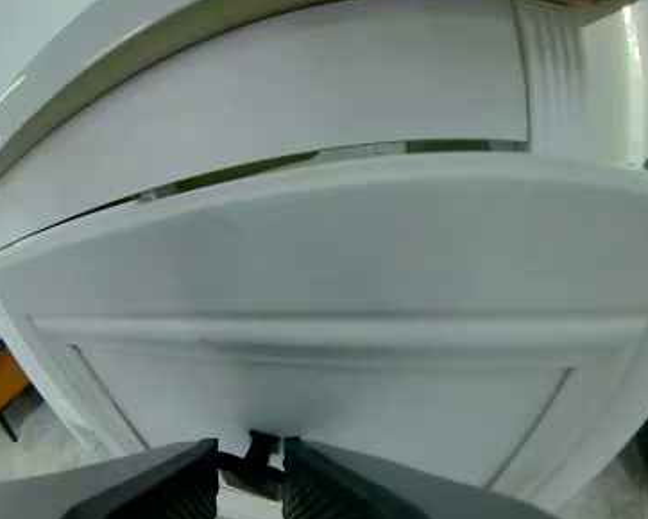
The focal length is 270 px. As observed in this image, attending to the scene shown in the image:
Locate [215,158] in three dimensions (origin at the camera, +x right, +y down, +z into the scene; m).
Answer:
(-0.075, -0.076, 0.181)

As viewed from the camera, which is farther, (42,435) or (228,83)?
(42,435)

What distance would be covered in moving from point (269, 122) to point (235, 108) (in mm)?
26

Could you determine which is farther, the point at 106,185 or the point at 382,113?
the point at 106,185

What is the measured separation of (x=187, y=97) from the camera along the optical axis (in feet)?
0.534

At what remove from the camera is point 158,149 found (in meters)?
0.179

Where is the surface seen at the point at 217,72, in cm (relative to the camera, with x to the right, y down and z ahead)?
(-6.3, -12.8, 15.5)

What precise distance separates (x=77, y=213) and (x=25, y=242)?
0.474 feet

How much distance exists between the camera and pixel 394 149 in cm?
16.8

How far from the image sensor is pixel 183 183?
0.625ft

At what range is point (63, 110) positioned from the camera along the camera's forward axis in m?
0.150

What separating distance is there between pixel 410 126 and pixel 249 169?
0.107m

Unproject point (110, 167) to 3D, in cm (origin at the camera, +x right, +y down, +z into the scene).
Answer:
(-18.0, -9.0, 18.6)

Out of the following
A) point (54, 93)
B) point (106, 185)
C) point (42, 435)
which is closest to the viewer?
point (54, 93)

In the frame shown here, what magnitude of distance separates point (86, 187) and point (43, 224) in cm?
11.1

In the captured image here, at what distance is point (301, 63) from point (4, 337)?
2.679 ft

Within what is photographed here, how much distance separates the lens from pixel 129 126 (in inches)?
6.75

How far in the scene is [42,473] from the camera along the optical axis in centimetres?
34.8

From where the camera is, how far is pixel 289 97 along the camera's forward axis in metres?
0.161

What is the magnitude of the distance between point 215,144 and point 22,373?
1.132 m

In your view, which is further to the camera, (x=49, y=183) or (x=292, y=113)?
(x=49, y=183)

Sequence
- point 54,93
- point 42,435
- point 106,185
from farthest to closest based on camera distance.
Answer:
point 42,435 → point 106,185 → point 54,93

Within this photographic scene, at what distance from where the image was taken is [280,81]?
15.7 centimetres
